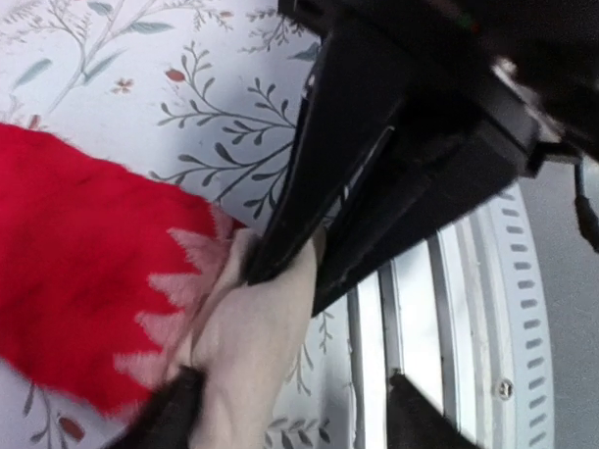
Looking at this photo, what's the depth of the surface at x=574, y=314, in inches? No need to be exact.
The camera is 6 in from the surface at x=574, y=314.

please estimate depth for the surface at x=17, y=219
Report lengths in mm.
83 mm.

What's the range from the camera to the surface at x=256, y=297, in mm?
The camera is 88 mm from the surface at x=256, y=297.

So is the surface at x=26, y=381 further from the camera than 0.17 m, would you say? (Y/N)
N.

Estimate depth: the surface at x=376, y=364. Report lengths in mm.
It's roughly 120 mm from the lens.

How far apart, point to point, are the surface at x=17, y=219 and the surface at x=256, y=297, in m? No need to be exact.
~0.08 m

